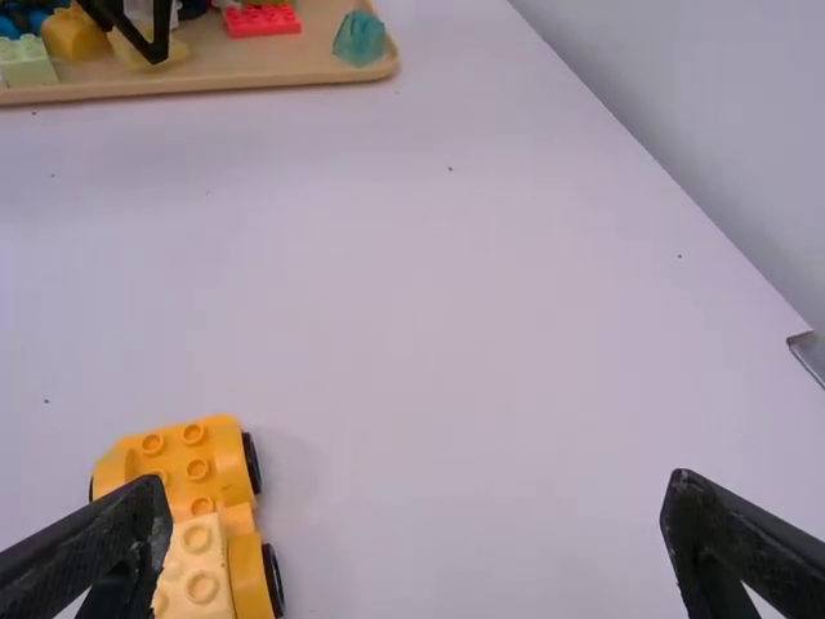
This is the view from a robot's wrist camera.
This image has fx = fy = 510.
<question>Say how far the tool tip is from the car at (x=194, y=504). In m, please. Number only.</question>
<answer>0.137</answer>
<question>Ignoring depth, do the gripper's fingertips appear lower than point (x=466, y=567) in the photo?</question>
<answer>no</answer>
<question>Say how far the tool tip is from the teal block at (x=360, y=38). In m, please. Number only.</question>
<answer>0.432</answer>
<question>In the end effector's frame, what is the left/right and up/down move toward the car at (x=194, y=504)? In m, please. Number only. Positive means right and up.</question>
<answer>[-0.086, -0.078]</answer>
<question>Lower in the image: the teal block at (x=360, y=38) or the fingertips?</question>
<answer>the fingertips</answer>
